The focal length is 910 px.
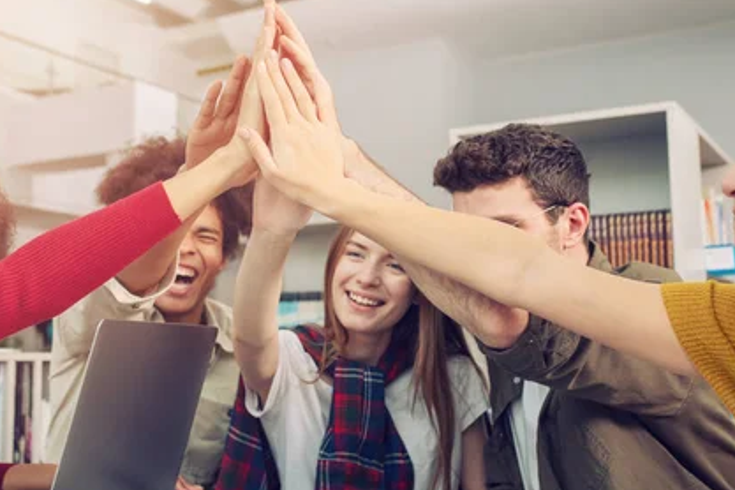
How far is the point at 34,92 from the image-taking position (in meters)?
4.88

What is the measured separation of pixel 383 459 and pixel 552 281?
1.78ft

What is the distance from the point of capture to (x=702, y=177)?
337 centimetres

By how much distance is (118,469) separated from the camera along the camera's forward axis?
108 cm

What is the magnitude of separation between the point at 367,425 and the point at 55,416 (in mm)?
572

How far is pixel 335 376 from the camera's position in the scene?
1.58 meters

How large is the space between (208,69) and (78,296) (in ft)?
16.3

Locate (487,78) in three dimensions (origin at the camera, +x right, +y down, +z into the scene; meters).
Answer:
(0.63, -0.88, 4.84)

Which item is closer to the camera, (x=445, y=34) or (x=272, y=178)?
(x=272, y=178)

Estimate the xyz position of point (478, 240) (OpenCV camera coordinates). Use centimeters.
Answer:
(14, -1, 121)

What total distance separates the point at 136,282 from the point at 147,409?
48 centimetres

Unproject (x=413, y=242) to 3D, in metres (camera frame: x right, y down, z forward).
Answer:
(0.06, 0.00, 1.22)

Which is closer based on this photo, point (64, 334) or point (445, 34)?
point (64, 334)

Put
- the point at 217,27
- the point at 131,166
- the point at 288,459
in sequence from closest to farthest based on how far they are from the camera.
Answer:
1. the point at 288,459
2. the point at 131,166
3. the point at 217,27

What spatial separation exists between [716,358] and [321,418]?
2.37 ft

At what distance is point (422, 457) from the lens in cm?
157

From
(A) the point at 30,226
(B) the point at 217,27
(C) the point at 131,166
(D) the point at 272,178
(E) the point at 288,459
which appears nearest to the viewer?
(D) the point at 272,178

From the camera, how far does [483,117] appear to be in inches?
190

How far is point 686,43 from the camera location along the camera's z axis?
4.37 meters

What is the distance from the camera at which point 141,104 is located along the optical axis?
4.51 meters

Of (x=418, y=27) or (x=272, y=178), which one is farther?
(x=418, y=27)

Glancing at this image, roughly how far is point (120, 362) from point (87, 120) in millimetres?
3775

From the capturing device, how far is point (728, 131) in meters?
4.19
